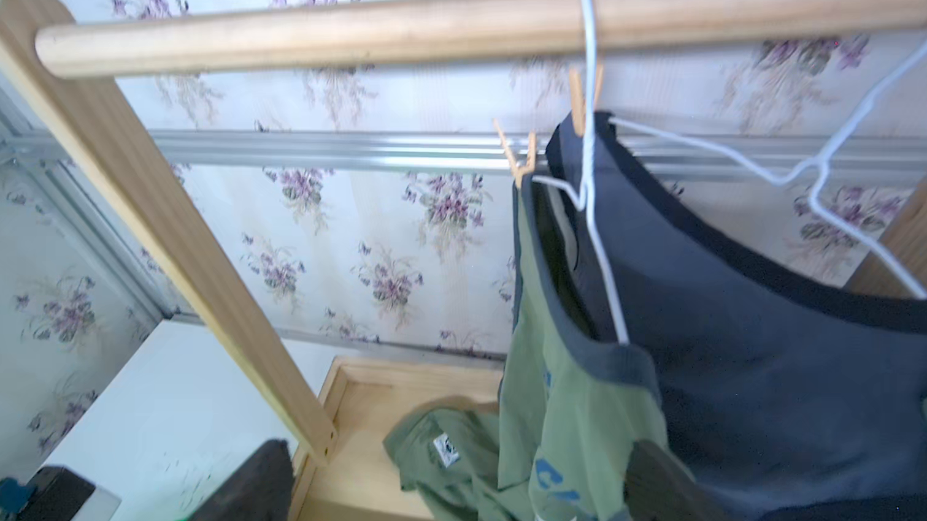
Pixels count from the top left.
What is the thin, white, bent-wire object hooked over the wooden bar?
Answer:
It is a clothes hanger.
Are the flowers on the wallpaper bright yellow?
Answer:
No, the flowers on the wallpaper are purple.
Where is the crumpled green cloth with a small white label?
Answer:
It is lying in the wooden tray at the base of the rack.
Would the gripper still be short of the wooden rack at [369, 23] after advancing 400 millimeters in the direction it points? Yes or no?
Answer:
no
